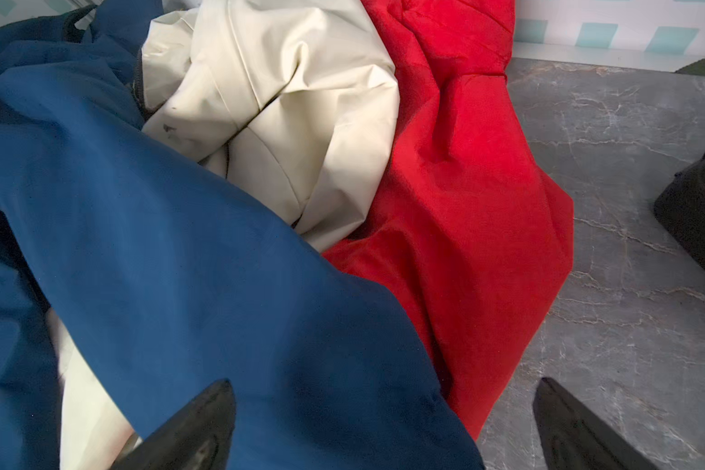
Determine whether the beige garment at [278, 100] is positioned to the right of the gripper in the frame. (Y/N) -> N.
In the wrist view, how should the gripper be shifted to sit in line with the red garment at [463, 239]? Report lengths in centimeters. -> Right 4.1 centimetres; up 0.9 centimetres.
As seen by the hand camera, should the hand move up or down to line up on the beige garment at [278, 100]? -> Up.
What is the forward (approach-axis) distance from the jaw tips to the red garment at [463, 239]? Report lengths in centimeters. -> Approximately 8.5 centimetres.
